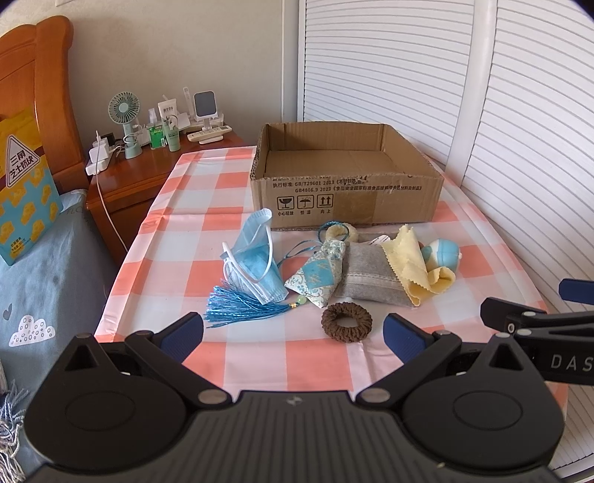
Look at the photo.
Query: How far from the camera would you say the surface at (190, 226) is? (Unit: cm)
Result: The depth is 37.2 centimetres.
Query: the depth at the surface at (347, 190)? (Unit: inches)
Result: 12.8 inches, roughly.
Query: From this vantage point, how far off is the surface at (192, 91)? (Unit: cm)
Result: It's 85.7 centimetres away.
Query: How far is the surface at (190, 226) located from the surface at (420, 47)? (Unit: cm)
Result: Just about 63.1 centimetres.
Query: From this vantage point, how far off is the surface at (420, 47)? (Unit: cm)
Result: Approximately 46.8 centimetres.
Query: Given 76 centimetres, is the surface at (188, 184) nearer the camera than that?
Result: Yes
